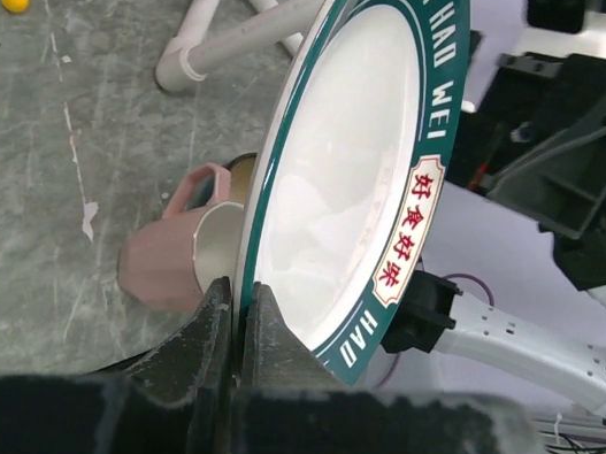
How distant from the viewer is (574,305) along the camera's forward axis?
773 mm

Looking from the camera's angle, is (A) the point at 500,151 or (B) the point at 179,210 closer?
(A) the point at 500,151

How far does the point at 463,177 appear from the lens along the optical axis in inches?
13.40

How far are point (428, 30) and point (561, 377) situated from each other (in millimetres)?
462

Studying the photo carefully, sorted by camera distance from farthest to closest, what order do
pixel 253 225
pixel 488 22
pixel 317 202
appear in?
pixel 488 22, pixel 317 202, pixel 253 225

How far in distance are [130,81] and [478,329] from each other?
442 mm

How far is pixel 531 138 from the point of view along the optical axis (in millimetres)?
321

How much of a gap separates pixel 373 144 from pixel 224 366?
17.0 cm

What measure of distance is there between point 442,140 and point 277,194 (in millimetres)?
131

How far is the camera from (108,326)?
39.6 cm

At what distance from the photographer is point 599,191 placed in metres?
0.278

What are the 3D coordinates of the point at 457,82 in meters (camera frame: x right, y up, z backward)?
(0.076, 0.072, -0.252)

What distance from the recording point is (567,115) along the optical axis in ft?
0.977

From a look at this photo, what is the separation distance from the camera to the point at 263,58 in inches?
24.17

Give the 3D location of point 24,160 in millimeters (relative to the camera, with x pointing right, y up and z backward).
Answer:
(-210, 50, -358)

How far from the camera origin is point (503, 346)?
21.63 inches

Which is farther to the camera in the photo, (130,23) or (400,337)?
(400,337)

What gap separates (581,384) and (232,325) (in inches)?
21.48

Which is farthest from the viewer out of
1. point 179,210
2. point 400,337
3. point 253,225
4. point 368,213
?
point 400,337

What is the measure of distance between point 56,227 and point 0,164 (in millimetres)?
60

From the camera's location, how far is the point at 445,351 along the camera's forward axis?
575 mm

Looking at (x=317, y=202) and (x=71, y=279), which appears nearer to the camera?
(x=317, y=202)

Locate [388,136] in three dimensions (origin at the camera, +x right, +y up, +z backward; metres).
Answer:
(0.040, 0.044, -0.244)
